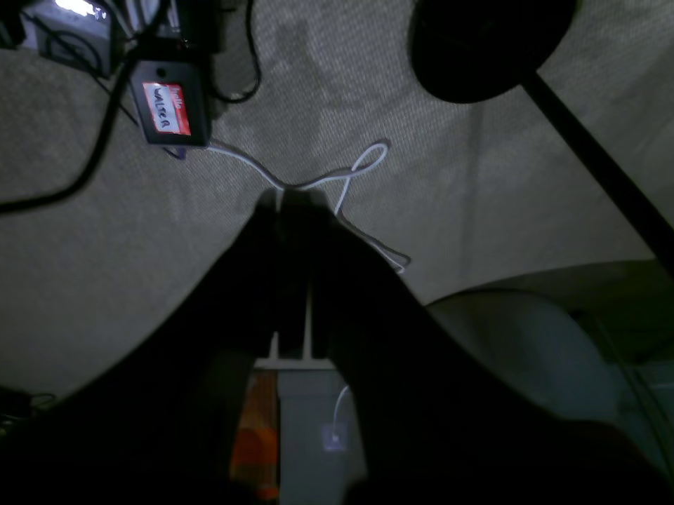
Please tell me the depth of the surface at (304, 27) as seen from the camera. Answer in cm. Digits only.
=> 52.8
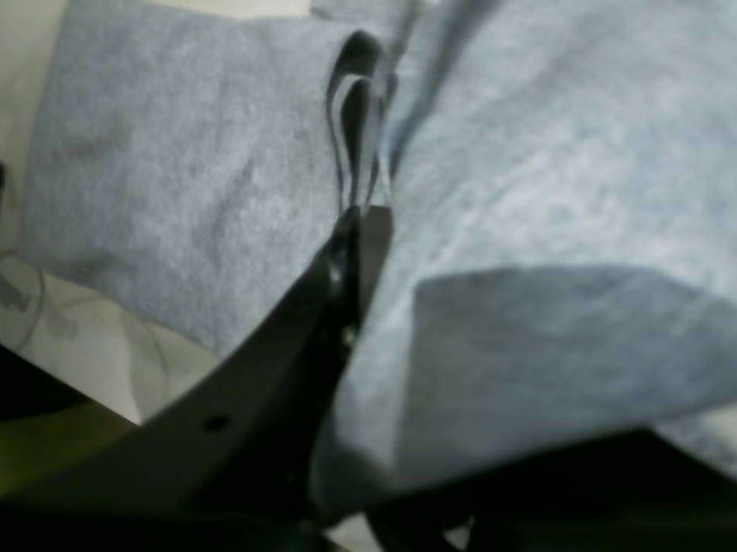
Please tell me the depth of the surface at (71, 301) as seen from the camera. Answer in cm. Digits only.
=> 31.3
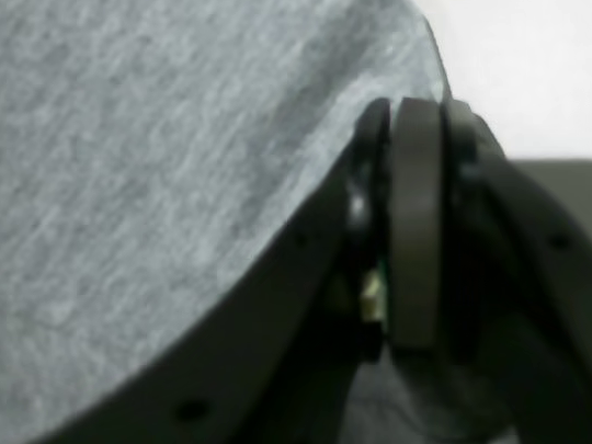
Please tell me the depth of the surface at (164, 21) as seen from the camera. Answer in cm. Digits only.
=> 12.9
